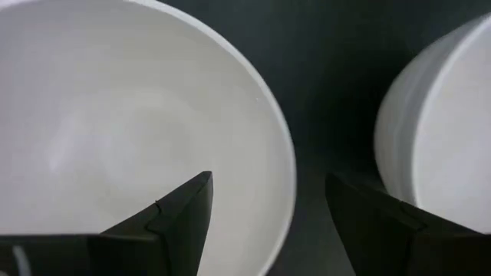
Operator: vertical distance from gripper axis to the bowl near 115,115 (gripper frame)?
Robot: up: 1.0 cm
Operator: How far is it, along the gripper's heading, from the fingertips to the bowl near 115,115?
Robot: 8.3 cm
Operator: Looking at the image, does the bowl near 115,115 sit to the right of the end effector? Write 1 for yes and 0 for no.
Robot: 0
